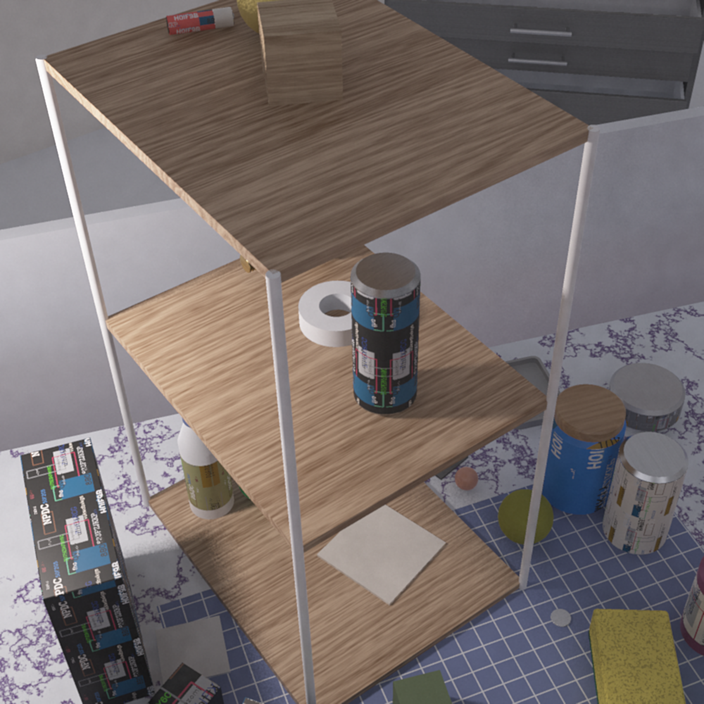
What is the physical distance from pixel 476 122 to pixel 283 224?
0.550ft

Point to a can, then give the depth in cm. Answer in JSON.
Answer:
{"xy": [644, 492], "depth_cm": 103.2}

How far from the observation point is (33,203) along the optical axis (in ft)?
9.459

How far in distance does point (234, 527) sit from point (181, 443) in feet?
0.389

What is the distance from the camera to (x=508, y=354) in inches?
52.04

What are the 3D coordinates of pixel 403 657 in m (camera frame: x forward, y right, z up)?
(1.012, 0.048, -0.287)

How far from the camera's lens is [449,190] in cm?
66.5

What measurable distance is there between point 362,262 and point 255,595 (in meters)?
0.410

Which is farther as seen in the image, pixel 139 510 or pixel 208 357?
pixel 139 510

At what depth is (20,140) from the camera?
3018mm

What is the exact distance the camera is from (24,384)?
1.343 meters

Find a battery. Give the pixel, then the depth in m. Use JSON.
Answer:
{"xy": [200, 20], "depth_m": 0.815}

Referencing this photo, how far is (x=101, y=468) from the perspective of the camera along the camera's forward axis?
1200 mm

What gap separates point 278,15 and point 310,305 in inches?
11.60

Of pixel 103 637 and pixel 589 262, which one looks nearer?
pixel 103 637

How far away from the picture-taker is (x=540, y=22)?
253.3 cm

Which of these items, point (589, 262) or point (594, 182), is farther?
point (589, 262)

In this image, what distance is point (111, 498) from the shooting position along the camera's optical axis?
116.9cm

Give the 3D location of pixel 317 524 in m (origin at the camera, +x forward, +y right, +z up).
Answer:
(0.803, -0.026, -0.129)
